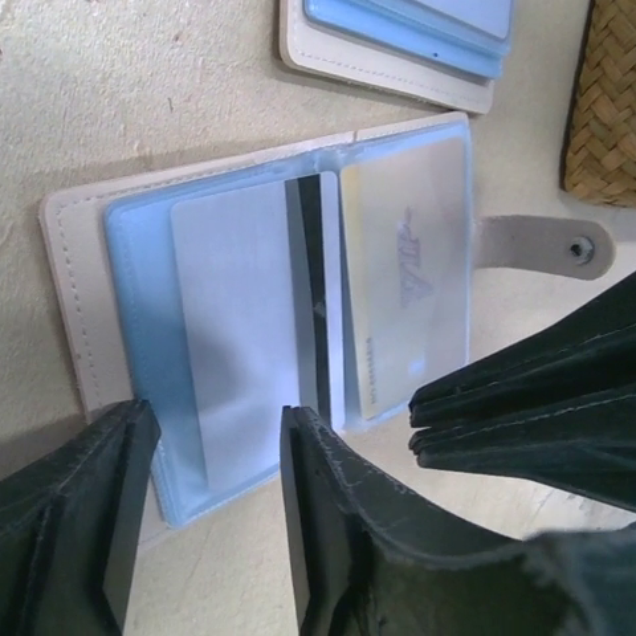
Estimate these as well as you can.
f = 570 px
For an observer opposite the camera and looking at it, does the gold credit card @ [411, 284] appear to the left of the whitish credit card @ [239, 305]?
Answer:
yes
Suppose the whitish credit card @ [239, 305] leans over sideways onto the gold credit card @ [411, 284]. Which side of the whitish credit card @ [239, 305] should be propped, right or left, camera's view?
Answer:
right
